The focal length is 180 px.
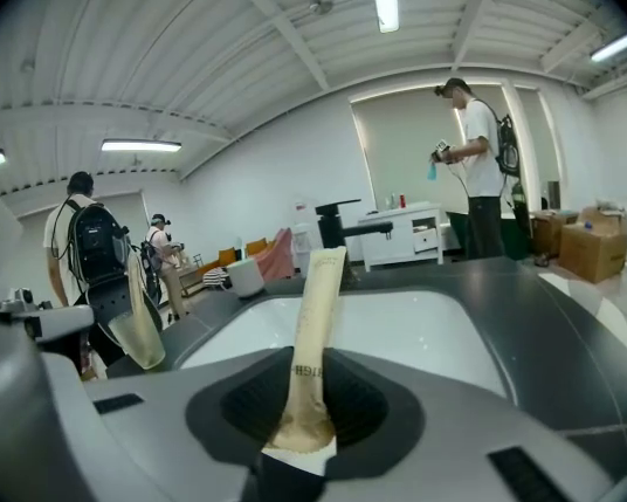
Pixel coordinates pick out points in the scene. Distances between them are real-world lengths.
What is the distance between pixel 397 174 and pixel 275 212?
81.81 inches

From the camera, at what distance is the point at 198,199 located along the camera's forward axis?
12.002 feet

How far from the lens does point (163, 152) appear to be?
8.336ft

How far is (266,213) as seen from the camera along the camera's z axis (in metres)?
3.148

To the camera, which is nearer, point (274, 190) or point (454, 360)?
point (454, 360)

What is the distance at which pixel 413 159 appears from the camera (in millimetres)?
2230

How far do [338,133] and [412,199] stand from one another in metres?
1.475

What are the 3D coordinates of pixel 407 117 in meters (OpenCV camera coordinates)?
(1.379, -1.986, 2.093)

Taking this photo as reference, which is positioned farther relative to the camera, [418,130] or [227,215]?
[227,215]

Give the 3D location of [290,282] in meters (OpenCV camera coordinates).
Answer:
(-0.069, 0.095, 0.523)

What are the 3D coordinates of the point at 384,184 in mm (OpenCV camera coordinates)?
(1049, -1000, 2454)

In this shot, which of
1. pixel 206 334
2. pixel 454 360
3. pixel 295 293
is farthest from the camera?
pixel 295 293

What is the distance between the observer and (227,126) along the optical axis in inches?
104.34

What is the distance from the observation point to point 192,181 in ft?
11.844

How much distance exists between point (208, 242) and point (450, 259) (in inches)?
185.97

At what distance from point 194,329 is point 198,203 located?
4339mm

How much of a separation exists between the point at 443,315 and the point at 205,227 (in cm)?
454.6

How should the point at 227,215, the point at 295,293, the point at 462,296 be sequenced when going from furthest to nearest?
the point at 227,215 > the point at 295,293 > the point at 462,296

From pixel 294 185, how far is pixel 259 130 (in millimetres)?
1267

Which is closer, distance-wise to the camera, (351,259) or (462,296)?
(462,296)

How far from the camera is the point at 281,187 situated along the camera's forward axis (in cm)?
292.3

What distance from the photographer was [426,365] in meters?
0.157

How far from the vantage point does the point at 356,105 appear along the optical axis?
2271 mm
